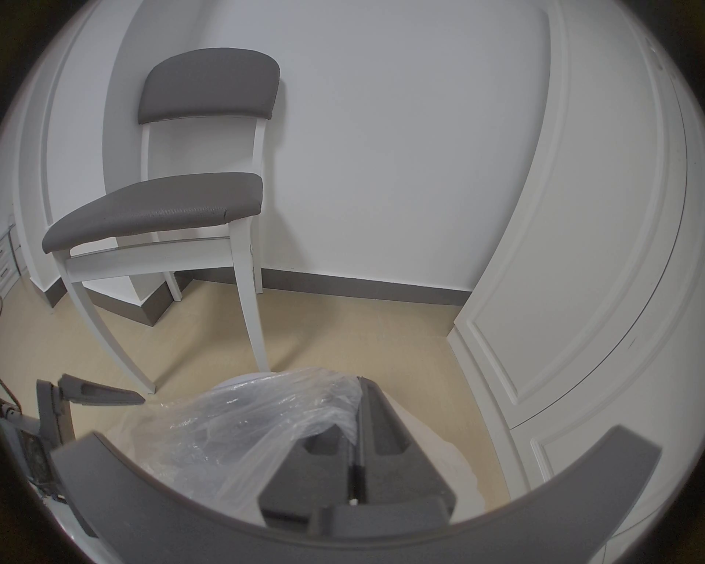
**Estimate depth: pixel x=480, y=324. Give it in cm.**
~50.9 cm

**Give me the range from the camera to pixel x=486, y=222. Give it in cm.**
~64.1 cm

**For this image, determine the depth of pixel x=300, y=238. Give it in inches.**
~25.0 in

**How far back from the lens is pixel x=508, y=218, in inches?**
~24.8 in

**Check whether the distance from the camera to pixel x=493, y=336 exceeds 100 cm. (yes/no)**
no

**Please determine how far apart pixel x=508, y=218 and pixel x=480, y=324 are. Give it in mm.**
~484 mm

